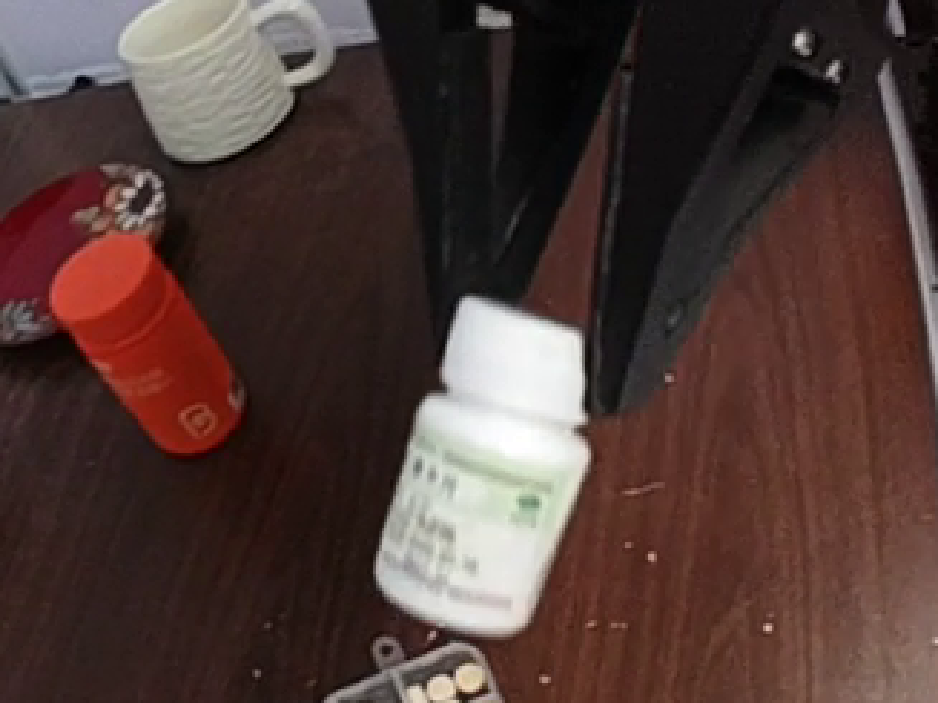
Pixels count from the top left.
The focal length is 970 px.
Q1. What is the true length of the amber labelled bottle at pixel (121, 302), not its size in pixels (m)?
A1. 0.115 m.

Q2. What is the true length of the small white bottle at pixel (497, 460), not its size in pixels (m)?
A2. 0.051 m.

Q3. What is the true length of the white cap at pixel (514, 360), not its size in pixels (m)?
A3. 0.022 m.

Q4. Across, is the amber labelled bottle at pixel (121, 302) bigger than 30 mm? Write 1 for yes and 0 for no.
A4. 1

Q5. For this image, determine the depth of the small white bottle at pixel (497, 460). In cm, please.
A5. 14.3 cm.

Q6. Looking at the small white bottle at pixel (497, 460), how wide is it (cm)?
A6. 2.8 cm.

